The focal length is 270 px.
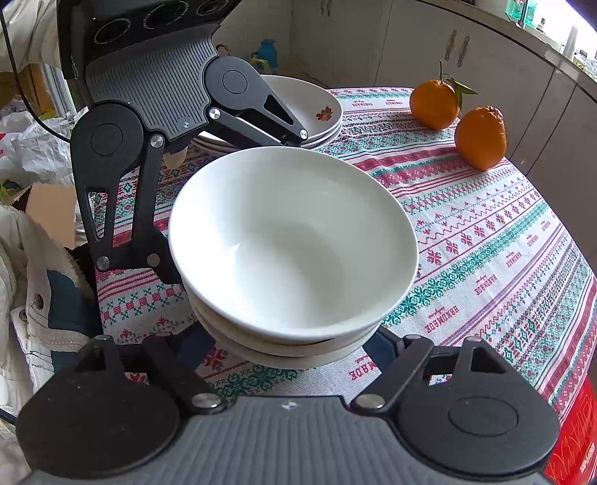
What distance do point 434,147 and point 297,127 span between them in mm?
257

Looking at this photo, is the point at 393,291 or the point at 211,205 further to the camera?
the point at 211,205

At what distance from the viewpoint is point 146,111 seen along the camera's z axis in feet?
0.392

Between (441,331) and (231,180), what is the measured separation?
0.185 m

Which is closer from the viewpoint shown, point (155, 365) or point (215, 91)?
point (155, 365)

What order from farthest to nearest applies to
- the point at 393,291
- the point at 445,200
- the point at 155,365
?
the point at 445,200, the point at 393,291, the point at 155,365

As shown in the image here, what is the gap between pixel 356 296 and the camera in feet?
0.403

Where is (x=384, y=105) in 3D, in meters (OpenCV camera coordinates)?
(0.156, -0.246, 0.389)

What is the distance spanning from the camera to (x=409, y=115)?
37.9 cm

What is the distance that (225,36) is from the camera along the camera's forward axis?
1.297 metres

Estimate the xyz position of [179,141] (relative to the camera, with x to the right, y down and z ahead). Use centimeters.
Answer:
(-6.1, -6.4, 13.7)

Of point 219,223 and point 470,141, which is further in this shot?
point 470,141

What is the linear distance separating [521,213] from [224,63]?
0.392 meters

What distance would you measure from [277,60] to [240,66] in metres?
1.819

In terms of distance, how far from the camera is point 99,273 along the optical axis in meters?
0.194

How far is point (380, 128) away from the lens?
0.342 meters

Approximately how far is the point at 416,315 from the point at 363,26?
4.646 ft

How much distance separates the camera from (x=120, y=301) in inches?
7.15

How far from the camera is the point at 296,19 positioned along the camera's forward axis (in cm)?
131.9

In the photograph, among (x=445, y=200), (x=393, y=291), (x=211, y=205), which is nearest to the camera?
(x=393, y=291)

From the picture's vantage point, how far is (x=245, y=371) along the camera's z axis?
0.167 meters

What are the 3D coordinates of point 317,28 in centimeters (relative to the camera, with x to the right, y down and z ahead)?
(16.7, -134.1, 122.5)

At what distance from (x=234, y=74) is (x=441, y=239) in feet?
0.742
